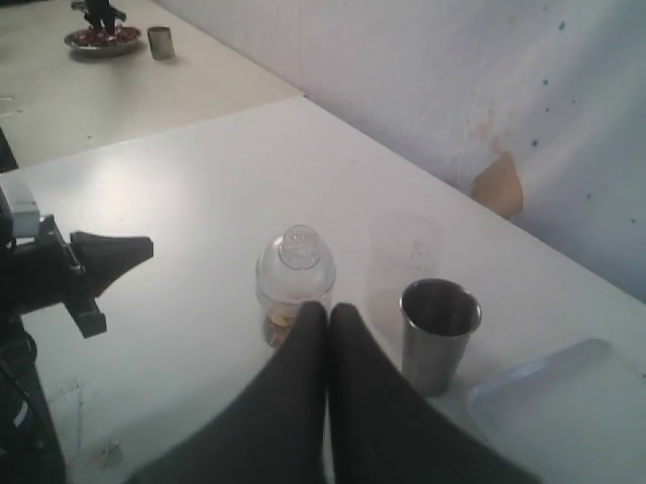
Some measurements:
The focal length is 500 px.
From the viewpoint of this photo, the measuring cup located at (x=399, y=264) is 808 mm away.
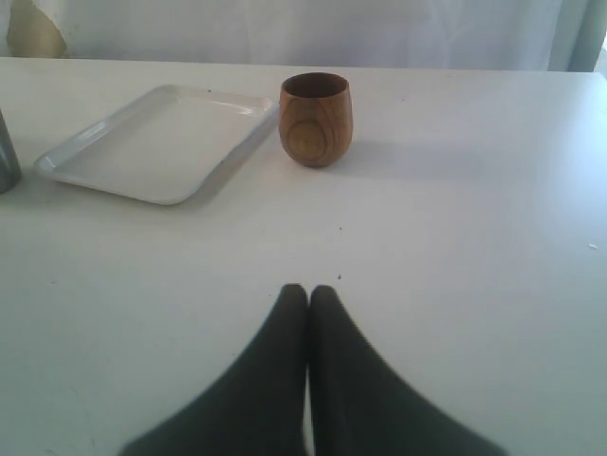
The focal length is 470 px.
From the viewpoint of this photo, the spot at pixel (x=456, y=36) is 721 mm away.
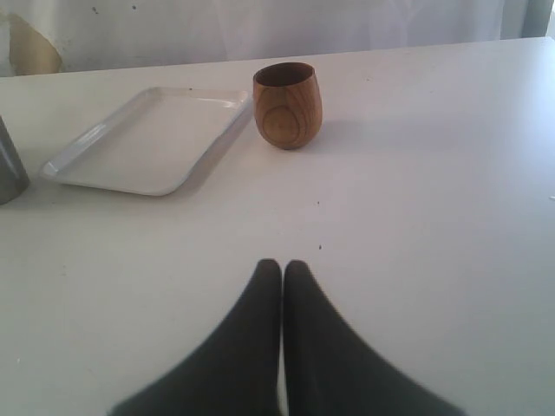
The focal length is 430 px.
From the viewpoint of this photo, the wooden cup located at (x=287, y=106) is 443 mm away.
